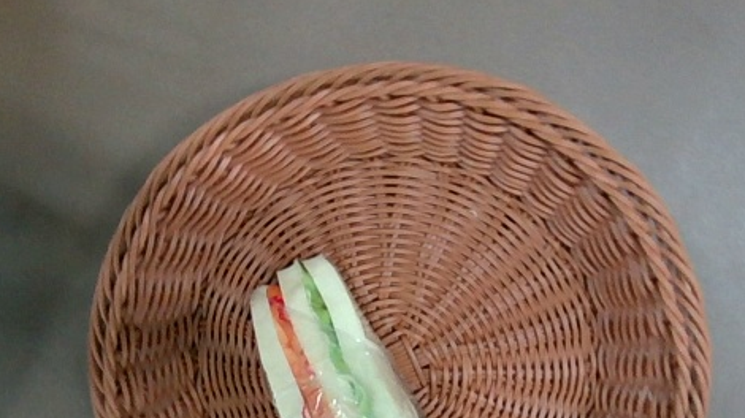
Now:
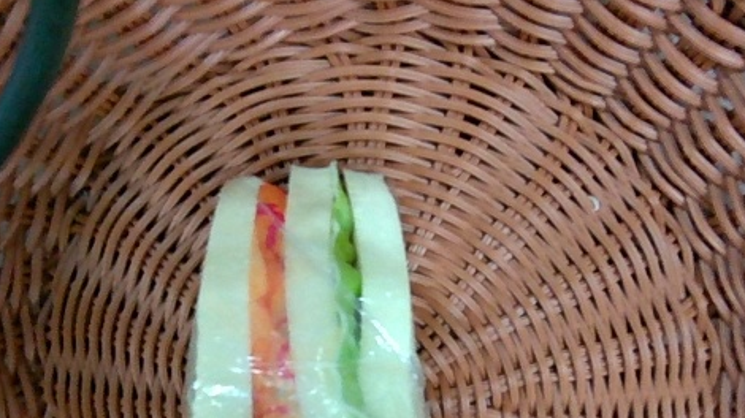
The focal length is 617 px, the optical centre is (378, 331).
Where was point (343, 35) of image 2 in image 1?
[306, 174]
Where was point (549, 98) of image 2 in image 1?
[428, 166]
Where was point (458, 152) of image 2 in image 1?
[391, 212]
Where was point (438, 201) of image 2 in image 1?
[390, 243]
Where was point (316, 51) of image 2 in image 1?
[295, 188]
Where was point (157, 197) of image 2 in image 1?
[239, 296]
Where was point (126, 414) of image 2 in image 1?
out of view
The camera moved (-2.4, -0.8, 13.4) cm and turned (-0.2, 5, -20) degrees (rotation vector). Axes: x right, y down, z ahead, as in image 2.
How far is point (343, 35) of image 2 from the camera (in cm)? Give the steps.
Same point in image 1: (306, 174)
Lens distortion: small
Corrected for the turn = (306, 174) rotated by (0.2, -5, 20) degrees = (311, 145)
Parallax in y = 145 − 35 = 110 px
Pixels from centre = 145 − 331 = -186 px
Depth = (focal length × move down − pixels from centre × move ahead) / parallax = (617 × (-0.8) − (-186) × 13.4) / 110 = (-493.6 − (-2492.4)) / 110 = 1998.8 / 110 = 18.2 cm
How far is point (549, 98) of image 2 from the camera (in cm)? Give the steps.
Same point in image 1: (428, 166)
Lens distortion: small
Corrected for the turn = (428, 166) rotated by (0.2, -5, 20) degrees = (429, 183)
Parallax in x = 429 − 549 = -120 px
Pixels from centre = 429 − 378 = 51 px
Depth = (focal length × move right − pixels from centre × move ahead) / parallax = (617 × (-2.4) − 51 × 13.4) / (-120) = (-1480.8 − 683.4) / (-120) = -2164.2 / (-120) = 18.0 cm
